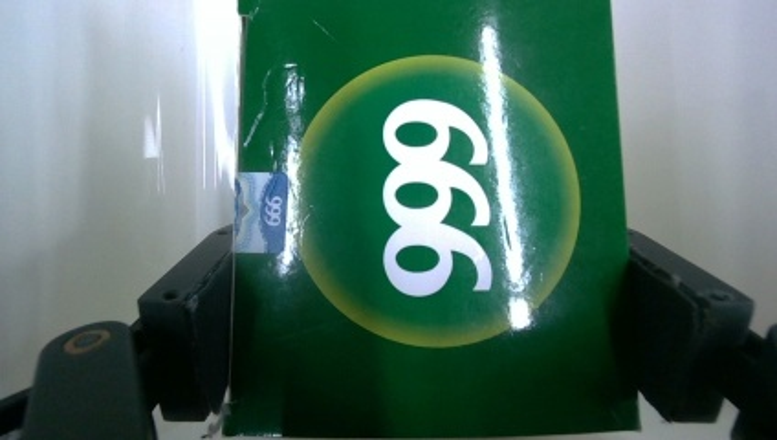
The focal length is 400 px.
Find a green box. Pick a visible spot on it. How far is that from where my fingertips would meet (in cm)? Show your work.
Where the fingertips would meet: pixel (419, 243), depth ≈ 11.2 cm
Green box: pixel (433, 252), depth ≈ 7.7 cm
Ahead = object depth - fingertip depth = 7.7 - 11.2 = -3.5 cm
Right of the fingertips ≈ 0.0 cm
Down from the fingertips ≈ 0.0 cm
Straight-line distance = √(ahead² + right² + down²) = √((-3.5)² + 0.0² + 0.0²) = 3.5 cm
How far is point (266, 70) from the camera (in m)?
0.078
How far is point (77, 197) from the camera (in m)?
0.173
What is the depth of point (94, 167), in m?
0.174
